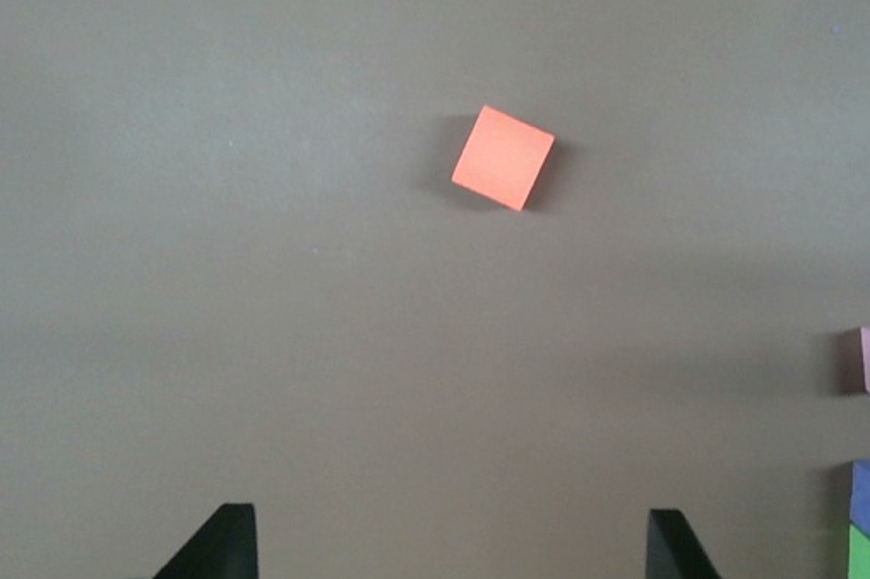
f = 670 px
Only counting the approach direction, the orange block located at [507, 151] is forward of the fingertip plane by 0.359 metres.
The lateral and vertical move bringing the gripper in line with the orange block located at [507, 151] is 0.019 metres to the right and 0.139 metres up.
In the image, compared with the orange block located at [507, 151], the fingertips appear lower.
